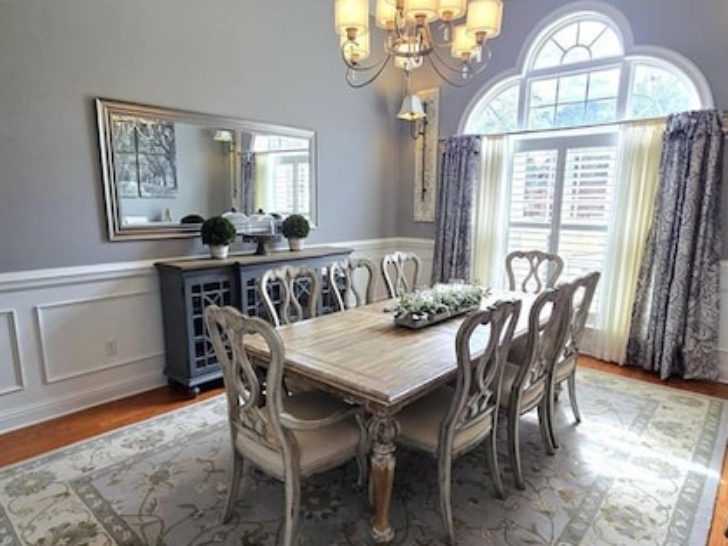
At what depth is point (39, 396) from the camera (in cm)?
280

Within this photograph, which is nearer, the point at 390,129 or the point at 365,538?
the point at 365,538

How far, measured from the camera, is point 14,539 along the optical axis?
5.95 feet

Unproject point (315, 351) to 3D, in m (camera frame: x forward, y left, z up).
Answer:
(1.99, 0.21, -0.34)

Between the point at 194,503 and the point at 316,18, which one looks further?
the point at 316,18

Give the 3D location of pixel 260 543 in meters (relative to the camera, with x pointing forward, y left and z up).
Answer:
(1.81, 0.42, -1.09)

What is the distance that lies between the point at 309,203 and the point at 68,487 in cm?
285

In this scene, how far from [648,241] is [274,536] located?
3436mm

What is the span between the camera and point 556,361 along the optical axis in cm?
240

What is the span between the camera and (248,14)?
3.58m

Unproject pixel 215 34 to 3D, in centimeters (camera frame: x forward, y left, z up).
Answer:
(339, 109, 175)

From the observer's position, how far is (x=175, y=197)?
10.8ft

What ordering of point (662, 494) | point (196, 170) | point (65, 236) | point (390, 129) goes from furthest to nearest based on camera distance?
point (390, 129), point (196, 170), point (65, 236), point (662, 494)

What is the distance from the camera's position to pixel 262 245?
366cm

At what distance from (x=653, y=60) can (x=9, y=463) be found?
508 cm

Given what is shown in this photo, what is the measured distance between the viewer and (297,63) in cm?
401

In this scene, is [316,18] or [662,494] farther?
[316,18]

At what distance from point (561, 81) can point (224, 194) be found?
307 centimetres

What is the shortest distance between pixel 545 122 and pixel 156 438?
400 cm

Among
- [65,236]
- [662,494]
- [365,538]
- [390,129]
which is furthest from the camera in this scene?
[390,129]

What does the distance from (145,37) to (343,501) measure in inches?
121

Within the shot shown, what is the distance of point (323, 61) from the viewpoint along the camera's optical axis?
422 centimetres

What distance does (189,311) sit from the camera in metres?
3.12
